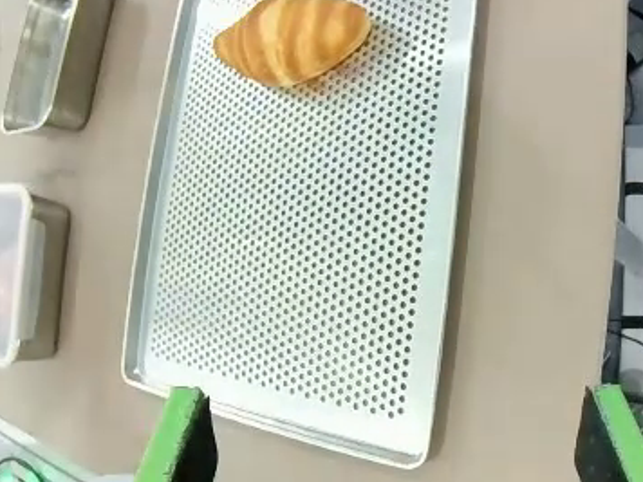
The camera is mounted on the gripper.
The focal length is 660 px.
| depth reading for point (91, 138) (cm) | 67 |
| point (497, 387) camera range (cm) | 38 |
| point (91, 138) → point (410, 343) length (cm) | 43 |
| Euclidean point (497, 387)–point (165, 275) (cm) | 31 |
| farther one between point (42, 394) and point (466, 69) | point (42, 394) |
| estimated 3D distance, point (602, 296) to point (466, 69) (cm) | 17 |
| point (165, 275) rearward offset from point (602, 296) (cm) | 22 |
